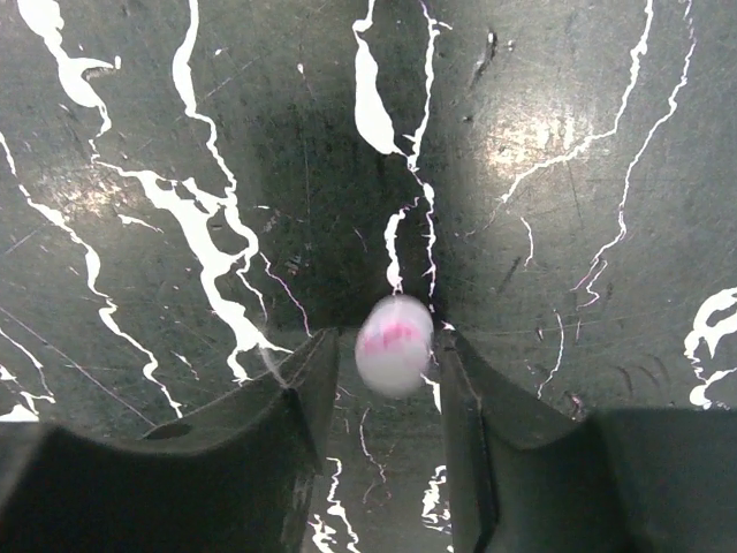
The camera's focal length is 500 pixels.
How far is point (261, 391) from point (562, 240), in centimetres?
9.2 centimetres
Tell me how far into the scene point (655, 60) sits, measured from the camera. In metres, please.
0.111 metres
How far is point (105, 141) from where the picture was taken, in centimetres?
13.1 centimetres
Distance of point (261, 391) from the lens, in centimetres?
9.7 centimetres
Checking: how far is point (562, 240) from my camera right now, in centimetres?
13.8 centimetres
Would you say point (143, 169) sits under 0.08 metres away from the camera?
no
